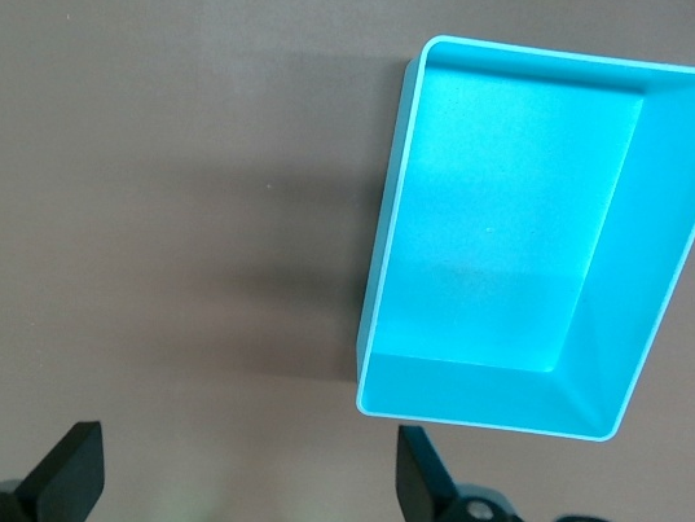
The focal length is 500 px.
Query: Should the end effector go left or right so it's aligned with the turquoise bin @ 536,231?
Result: From what I can see, right.
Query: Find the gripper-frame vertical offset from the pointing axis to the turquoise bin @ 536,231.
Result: Shift 4.5 cm up.
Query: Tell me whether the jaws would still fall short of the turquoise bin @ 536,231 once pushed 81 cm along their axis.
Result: no
